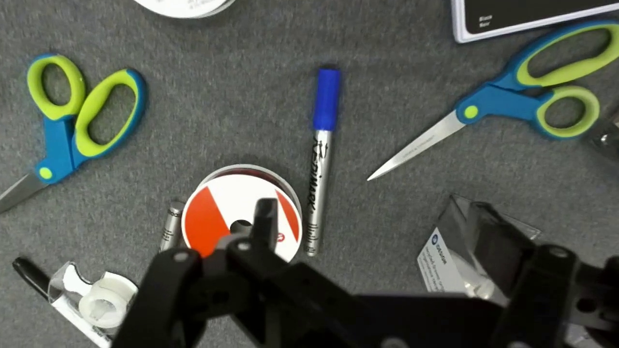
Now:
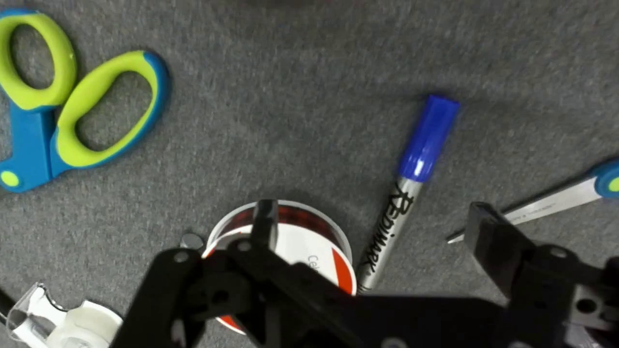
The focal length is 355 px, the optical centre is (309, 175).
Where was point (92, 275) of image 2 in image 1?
[109, 249]
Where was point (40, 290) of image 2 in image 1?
[71, 267]
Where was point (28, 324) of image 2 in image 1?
[63, 298]
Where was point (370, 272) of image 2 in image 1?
[313, 211]
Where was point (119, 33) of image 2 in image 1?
[110, 60]
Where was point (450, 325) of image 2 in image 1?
on the gripper
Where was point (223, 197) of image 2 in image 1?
[196, 168]
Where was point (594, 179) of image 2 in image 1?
[454, 111]
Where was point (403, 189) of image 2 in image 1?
[319, 139]
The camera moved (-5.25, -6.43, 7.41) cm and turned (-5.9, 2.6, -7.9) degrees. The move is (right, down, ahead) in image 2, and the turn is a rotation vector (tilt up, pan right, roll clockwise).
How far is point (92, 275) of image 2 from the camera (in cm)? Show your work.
Match in image 1: (109, 249)
Lens distortion: small
Without the rotation = (109, 249) rotated by (5.9, -2.6, 7.9) degrees = (84, 184)
Parallax in y = 184 - 275 = -91 px
Pixels from centre = 184 - 175 = 9 px
Depth = (focal length * move down - pixels from centre * move ahead) / parallax = (355 * (-6.43) - 9 * 7.41) / (-91) = (-2282.65 - 66.69) / (-91) = -2349.34 / (-91) = 25.8 cm
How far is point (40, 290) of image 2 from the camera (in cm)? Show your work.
Match in image 1: (71, 267)
Lens distortion: small
Without the rotation = (71, 267) rotated by (5.9, -2.6, 7.9) degrees = (43, 196)
Parallax in y = 196 - 290 = -94 px
Pixels from centre = 196 - 175 = 21 px
Depth = (focal length * move down - pixels from centre * move ahead) / parallax = (355 * (-6.43) - 21 * 7.41) / (-94) = (-2282.65 - 155.61) / (-94) = -2438.26 / (-94) = 25.9 cm
